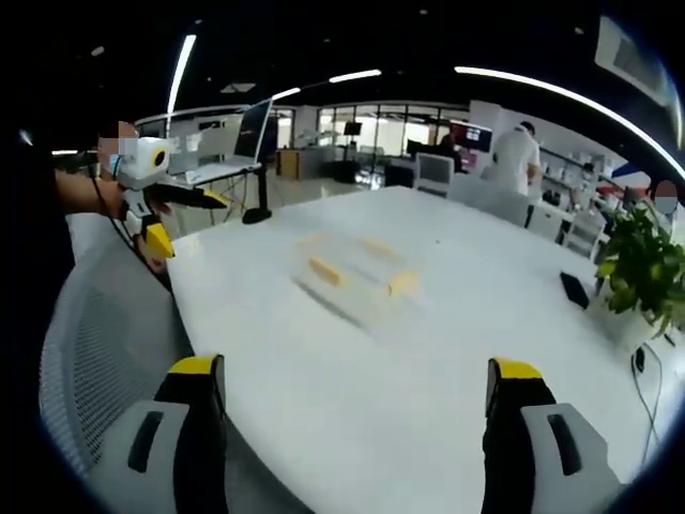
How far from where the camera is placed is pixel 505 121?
4.09 m

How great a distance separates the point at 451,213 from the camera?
2.838 ft

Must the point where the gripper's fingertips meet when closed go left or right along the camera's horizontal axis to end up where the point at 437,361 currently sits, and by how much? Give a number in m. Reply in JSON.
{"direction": "right", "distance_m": 0.099}

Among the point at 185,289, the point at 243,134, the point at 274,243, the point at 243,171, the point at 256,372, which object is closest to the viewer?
the point at 256,372

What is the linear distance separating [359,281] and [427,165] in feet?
7.85

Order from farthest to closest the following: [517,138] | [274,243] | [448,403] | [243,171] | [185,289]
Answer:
[517,138] → [243,171] → [274,243] → [185,289] → [448,403]

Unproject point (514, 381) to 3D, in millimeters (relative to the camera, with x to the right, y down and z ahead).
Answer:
(69, 52, 68)

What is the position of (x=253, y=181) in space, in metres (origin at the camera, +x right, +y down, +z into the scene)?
(-2.116, -1.699, 4.333)

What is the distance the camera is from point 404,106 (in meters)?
4.93

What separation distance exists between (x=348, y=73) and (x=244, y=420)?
20.214ft

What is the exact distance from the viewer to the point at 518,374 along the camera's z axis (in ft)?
0.24

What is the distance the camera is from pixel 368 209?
2.603 feet

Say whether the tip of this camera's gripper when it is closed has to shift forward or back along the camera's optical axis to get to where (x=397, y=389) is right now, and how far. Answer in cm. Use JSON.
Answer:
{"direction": "forward", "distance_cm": 9.8}

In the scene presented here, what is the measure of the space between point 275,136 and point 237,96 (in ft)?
6.00

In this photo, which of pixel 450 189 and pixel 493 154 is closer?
pixel 450 189

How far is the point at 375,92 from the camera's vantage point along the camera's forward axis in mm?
4941

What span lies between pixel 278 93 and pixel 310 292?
22.248ft

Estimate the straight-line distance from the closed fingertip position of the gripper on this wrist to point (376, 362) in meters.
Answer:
0.15

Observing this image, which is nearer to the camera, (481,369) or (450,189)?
(481,369)

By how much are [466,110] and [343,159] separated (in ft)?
12.08

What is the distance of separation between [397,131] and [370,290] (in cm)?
598.1

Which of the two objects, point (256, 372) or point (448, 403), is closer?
point (448, 403)

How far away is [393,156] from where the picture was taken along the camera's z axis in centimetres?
505.6

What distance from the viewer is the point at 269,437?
162mm

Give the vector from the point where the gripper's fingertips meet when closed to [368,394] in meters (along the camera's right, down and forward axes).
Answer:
(0.007, 0.092, 0.091)

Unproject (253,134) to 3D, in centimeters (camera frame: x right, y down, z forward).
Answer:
(-36.5, -46.7, 68.8)

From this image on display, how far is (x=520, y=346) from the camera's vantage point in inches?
10.63
